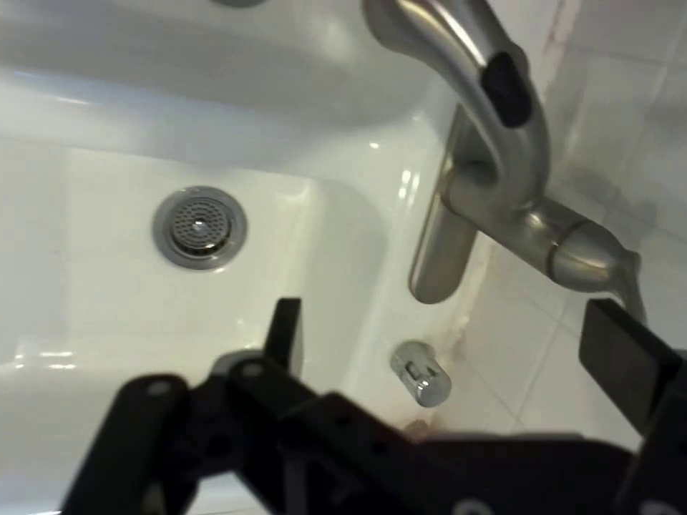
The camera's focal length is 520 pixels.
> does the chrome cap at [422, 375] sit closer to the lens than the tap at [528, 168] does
No.
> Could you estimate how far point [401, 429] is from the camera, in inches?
24.9 in.
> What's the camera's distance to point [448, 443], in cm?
9.4 cm.
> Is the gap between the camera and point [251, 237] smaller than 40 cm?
No.
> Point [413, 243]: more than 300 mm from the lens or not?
Yes.
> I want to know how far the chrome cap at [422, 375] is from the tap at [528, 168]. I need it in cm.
28.6 cm.
